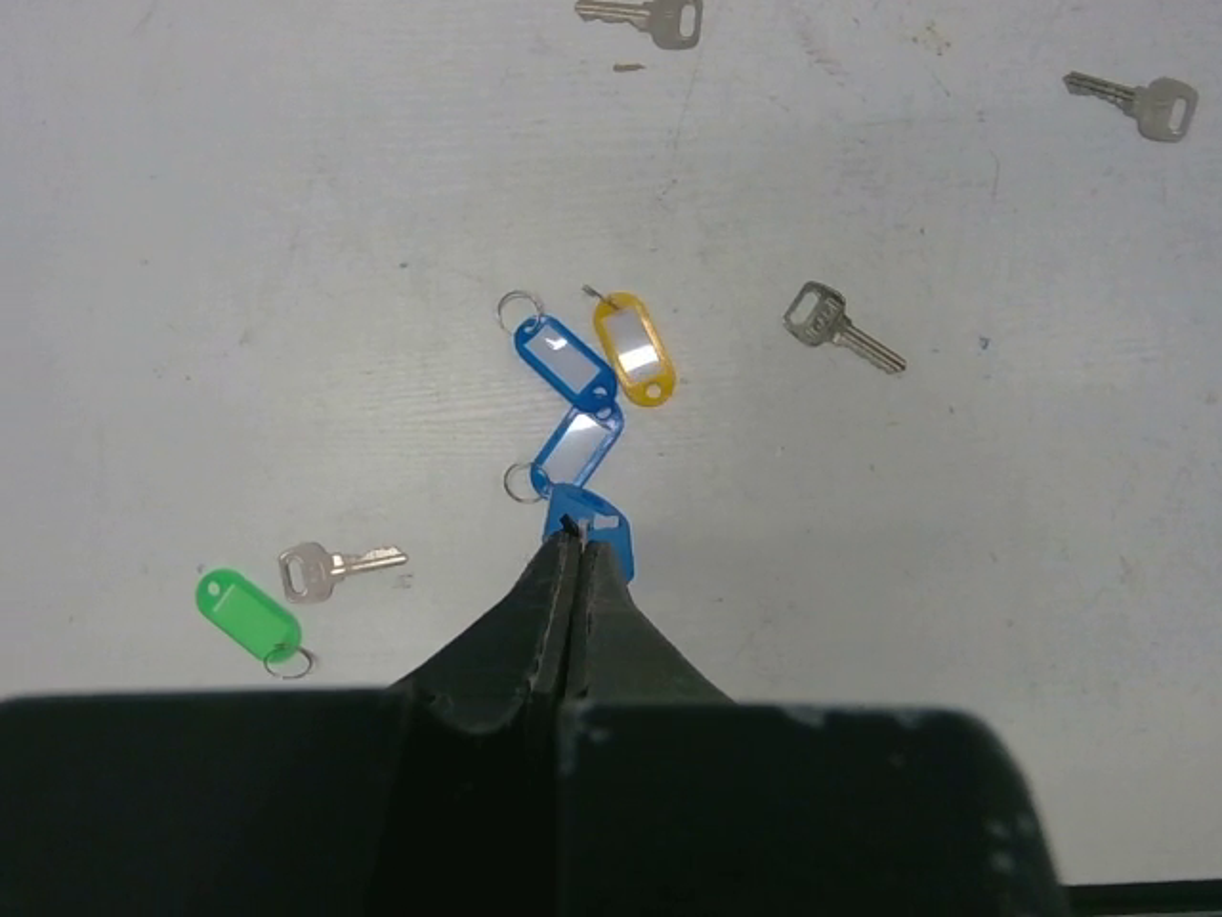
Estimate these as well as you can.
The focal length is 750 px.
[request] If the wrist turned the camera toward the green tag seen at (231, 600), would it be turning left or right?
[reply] left
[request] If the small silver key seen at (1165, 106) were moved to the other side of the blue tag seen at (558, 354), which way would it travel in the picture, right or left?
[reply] left
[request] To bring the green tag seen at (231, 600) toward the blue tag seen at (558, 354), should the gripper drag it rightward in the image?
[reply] yes
